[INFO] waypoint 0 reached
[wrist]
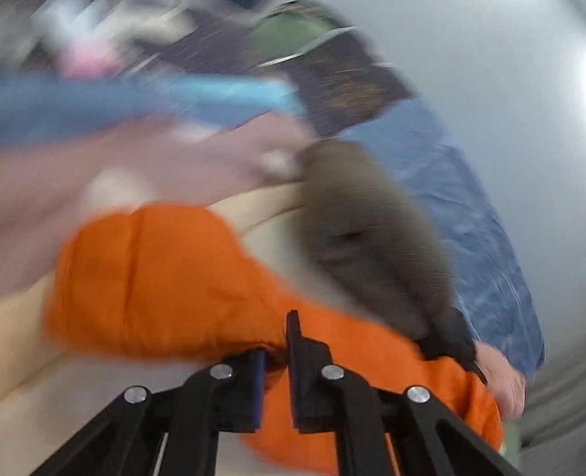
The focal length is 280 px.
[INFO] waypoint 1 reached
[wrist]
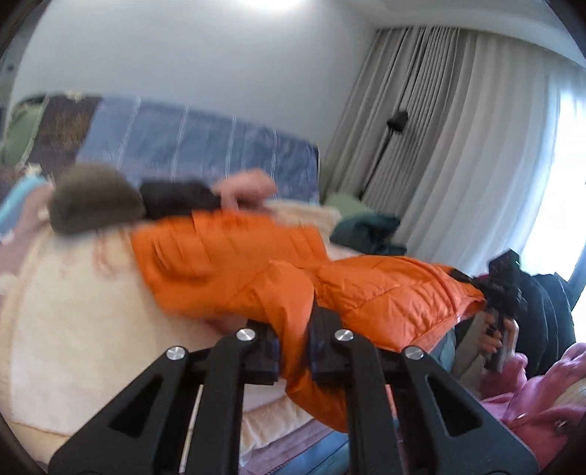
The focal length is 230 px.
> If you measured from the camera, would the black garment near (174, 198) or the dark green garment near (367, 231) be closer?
The black garment.
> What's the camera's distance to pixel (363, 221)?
82.1 centimeters.
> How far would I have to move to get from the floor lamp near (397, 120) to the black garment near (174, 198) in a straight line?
130.2 centimeters.
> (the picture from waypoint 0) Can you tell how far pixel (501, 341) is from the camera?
94.9 centimeters.
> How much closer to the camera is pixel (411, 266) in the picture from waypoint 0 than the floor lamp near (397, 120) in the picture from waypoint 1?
81.8 centimeters.
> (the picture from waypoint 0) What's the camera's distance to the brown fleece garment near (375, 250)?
33.6 centimeters.
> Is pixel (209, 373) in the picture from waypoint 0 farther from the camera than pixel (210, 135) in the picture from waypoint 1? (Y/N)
N.
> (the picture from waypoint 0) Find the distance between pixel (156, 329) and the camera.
9.4 centimeters.
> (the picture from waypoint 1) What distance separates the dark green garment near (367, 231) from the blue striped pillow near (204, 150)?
97.4 centimeters.
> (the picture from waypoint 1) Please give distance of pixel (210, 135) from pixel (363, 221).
98.4 centimeters.
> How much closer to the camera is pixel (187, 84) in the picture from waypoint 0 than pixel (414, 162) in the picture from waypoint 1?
92.3 centimeters.
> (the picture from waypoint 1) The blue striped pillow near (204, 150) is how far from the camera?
114.7 centimeters.
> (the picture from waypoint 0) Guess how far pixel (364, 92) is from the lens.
98.5 centimeters.
